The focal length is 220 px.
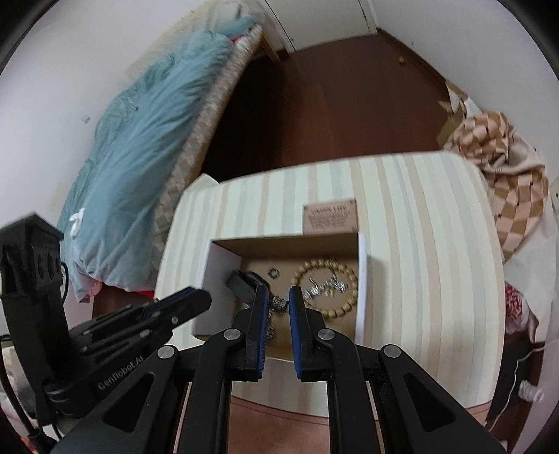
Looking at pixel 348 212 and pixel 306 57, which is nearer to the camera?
pixel 348 212

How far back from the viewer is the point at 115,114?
117.9 centimetres

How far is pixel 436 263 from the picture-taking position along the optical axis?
195 millimetres

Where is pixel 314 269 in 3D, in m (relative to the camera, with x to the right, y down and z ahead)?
(0.044, 0.039, 0.258)

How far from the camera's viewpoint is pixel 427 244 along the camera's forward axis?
0.680ft

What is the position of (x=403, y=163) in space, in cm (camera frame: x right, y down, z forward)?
(17.7, -10.3, 25.3)

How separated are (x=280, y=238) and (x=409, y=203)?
0.557ft

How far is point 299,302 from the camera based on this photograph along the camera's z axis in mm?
100

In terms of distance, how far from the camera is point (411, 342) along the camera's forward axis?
7.02 inches

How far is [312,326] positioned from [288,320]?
0.178m

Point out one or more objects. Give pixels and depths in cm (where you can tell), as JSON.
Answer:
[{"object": "black strap", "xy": [245, 283], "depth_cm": 23.3}, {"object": "silver beaded chain", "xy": [278, 303]}, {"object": "wooden bead bracelet", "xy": [344, 300]}, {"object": "blue blanket", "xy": [147, 139], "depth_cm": 44.8}, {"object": "small ring", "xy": [273, 272]}, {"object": "open cardboard box", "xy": [218, 279], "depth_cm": 26.2}]

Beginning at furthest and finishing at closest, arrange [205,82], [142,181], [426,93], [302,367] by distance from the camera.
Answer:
[426,93] > [205,82] > [142,181] > [302,367]

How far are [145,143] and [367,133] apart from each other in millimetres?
870

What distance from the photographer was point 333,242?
21.0 centimetres

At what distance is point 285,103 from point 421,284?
52.15 inches

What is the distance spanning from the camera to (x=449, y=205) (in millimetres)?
207

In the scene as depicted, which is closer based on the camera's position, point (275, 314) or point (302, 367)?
point (302, 367)

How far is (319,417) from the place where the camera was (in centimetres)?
18.4
